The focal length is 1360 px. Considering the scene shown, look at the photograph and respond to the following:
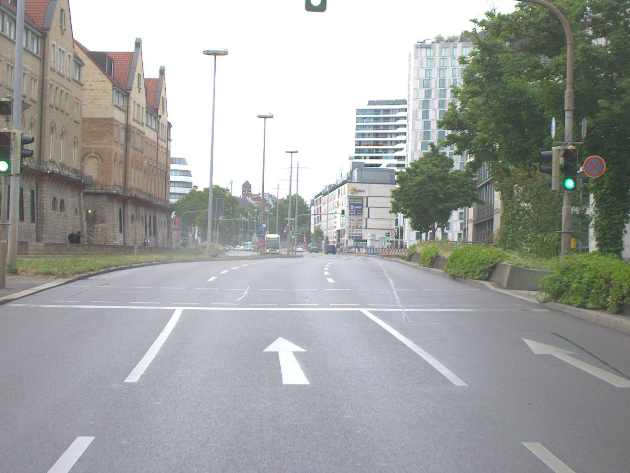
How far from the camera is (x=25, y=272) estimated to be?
30.9m

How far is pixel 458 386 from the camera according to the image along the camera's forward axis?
12334mm

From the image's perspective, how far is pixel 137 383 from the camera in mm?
12230

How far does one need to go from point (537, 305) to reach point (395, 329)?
594 cm

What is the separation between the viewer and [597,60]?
32.4 metres

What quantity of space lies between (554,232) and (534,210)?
44.7 inches

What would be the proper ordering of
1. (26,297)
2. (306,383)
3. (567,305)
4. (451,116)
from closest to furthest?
(306,383) → (567,305) → (26,297) → (451,116)

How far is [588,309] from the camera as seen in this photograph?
68.1 ft

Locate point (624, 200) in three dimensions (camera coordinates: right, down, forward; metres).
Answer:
(7.80, -0.90, 34.31)

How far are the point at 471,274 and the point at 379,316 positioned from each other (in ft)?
45.5

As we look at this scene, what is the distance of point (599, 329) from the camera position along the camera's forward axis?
60.6 feet

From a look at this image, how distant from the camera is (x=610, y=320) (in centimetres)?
1925

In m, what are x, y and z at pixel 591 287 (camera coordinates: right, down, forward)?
(4.32, 0.79, 21.26)

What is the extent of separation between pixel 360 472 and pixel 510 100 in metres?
38.4

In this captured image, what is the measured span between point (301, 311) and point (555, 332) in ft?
16.7

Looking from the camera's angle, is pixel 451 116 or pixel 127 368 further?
pixel 451 116

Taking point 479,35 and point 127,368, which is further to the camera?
point 479,35

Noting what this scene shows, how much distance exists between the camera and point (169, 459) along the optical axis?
8.55 m

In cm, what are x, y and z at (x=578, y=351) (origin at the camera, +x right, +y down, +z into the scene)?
(306, 132, 1581)

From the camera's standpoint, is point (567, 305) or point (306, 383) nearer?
point (306, 383)

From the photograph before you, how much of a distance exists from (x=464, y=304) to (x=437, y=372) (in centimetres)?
1053

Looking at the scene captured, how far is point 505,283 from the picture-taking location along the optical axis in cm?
2974

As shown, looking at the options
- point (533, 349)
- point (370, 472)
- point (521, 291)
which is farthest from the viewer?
point (521, 291)
